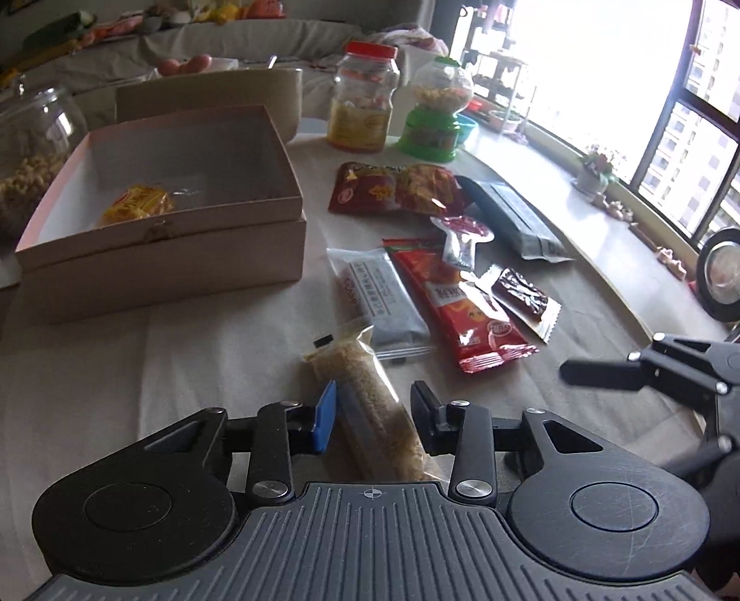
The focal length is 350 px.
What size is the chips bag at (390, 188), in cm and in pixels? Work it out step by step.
Actual span ~ 12.9 cm
Edges: (334, 187), (461, 191)
Apparent span = sqrt((461 - 334)**2 + (191 - 187)**2) = 127 px
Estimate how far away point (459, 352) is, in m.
0.204
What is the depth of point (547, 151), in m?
2.659
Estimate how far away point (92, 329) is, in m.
0.175
